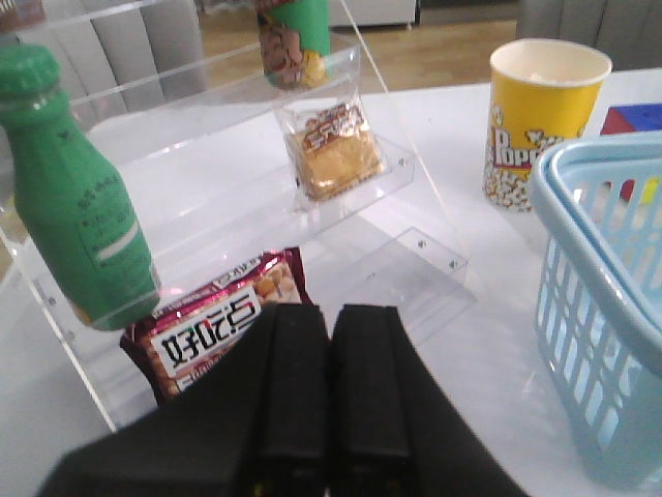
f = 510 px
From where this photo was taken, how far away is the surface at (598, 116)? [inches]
around 30.7 in
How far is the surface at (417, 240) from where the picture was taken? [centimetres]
around 59.1 cm
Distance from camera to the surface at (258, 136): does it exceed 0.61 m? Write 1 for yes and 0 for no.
1
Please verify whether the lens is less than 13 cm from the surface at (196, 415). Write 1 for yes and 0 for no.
1
